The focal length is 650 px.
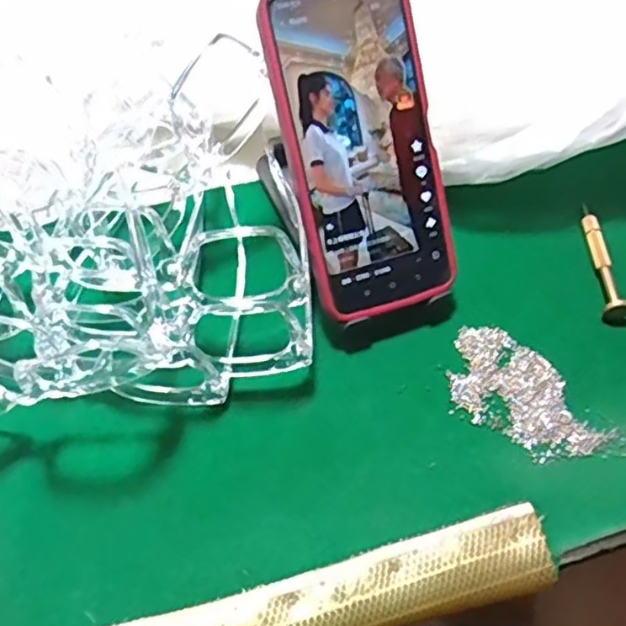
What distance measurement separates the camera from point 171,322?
33.5cm

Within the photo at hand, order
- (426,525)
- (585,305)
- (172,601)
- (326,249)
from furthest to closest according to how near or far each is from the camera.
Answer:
(585,305), (326,249), (426,525), (172,601)

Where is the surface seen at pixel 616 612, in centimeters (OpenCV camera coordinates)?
(23.0, 22.7, 47.9)

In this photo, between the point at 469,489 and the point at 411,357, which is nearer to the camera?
the point at 469,489

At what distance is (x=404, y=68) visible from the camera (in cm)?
35.5

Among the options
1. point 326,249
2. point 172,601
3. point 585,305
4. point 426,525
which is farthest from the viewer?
point 585,305

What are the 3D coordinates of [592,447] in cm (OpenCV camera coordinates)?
(15.0, 7.2, 34.7)

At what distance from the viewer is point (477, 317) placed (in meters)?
0.395

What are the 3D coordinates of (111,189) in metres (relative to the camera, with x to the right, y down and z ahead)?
(-0.115, -0.069, 0.371)

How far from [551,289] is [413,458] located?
5.98 inches

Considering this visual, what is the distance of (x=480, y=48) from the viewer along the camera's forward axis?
0.626 m

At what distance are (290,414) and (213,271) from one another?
0.343ft

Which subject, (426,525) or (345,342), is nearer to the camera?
(426,525)

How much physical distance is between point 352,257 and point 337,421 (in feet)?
0.294

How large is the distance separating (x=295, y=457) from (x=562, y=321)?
18.7 centimetres

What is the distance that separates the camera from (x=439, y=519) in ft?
1.051

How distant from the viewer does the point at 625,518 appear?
1.059 ft

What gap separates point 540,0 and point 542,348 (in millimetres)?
322

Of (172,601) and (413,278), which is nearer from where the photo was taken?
(172,601)

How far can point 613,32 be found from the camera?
512mm

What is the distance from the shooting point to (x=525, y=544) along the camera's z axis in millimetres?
314

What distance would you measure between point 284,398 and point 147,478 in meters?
0.084

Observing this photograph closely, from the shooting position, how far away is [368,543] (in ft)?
1.019
